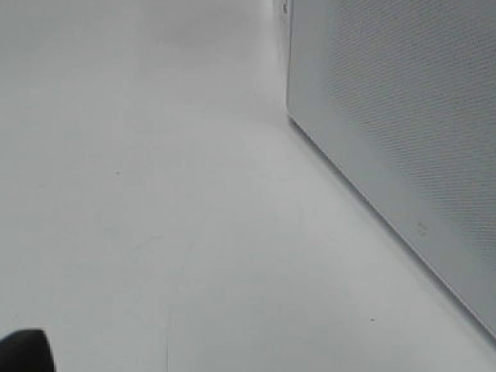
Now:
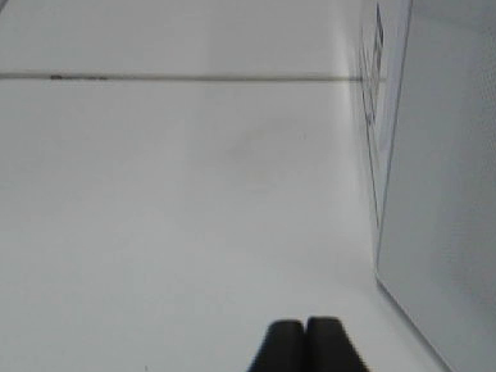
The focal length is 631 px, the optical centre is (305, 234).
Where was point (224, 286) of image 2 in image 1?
[174, 125]
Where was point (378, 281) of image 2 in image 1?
[289, 118]
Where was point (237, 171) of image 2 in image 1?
[181, 48]
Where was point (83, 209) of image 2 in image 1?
[58, 74]
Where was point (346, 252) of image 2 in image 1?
[266, 103]
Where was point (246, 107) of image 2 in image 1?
[186, 1]
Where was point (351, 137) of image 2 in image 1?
[272, 25]
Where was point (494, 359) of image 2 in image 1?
[361, 149]
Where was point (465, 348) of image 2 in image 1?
[345, 148]
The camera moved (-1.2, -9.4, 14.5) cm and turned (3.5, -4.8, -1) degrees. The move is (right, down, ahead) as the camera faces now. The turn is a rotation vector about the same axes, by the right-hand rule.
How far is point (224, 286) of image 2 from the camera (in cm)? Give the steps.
In image 1: (174, 125)
Lens distortion: small
With the camera's turn undone = (174, 125) rotated by (-3.5, 4.8, 1) degrees = (231, 164)
Parallax in y = 164 - 286 = -122 px
Pixels from centre = 164 - 234 = -70 px
Depth = (focal length · move down - pixels from centre · move ahead) / parallax = (631 · (-9.4) - (-70) · 14.5) / (-122) = (-5931.4 - (-1015)) / (-122) = -4916.4 / (-122) = 40.3 cm
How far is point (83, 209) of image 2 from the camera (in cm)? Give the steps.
In image 1: (58, 74)
Lens distortion: small
With the camera's turn undone = (58, 74) rotated by (-3.5, 4.8, 1) degrees = (122, 115)
Parallax in y = 115 - 209 = -94 px
Pixels from centre = 115 - 234 = -119 px
Depth = (focal length · move down - pixels from centre · move ahead) / parallax = (631 · (-9.4) - (-119) · 14.5) / (-94) = (-5931.4 - (-1725.5)) / (-94) = -4205.9 / (-94) = 44.7 cm
